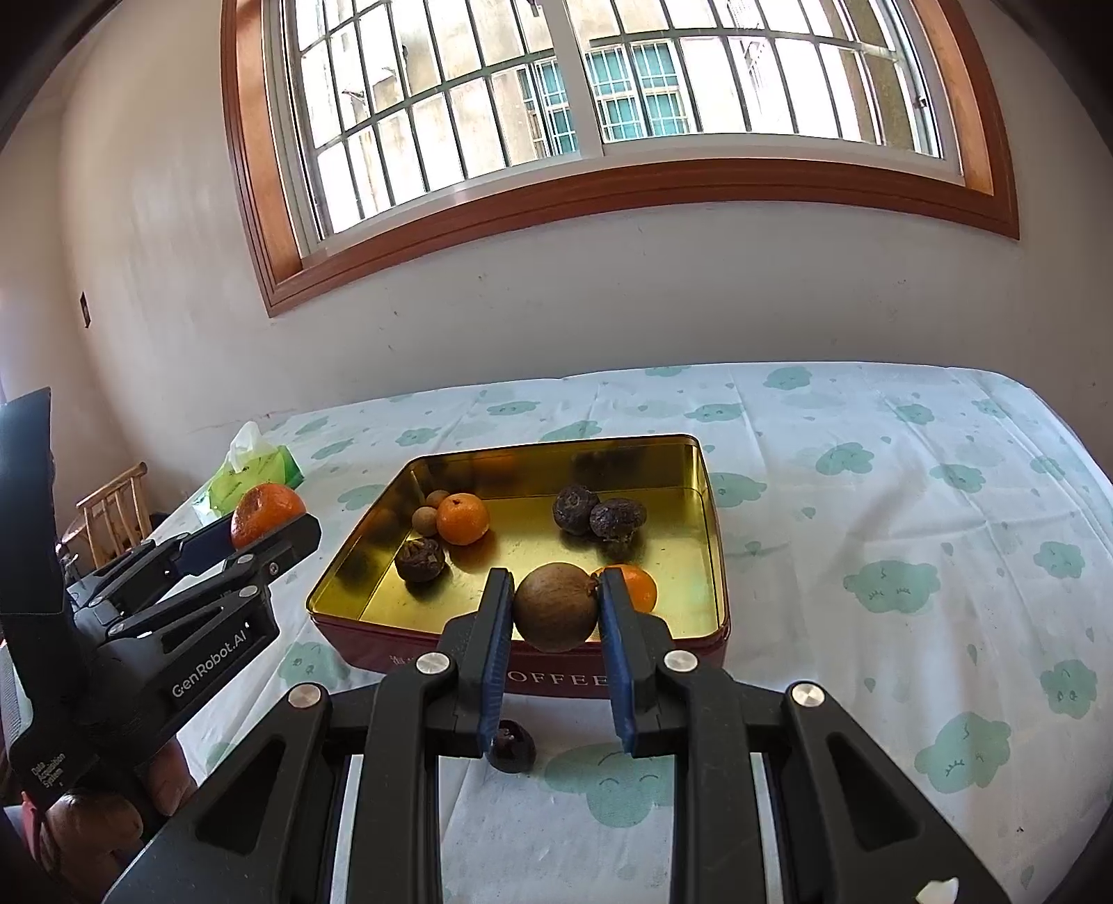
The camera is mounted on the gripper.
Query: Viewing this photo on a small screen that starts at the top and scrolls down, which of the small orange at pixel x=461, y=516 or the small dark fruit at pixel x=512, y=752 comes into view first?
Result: The small orange.
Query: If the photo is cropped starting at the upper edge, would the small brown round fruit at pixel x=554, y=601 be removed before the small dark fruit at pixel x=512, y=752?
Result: Yes.
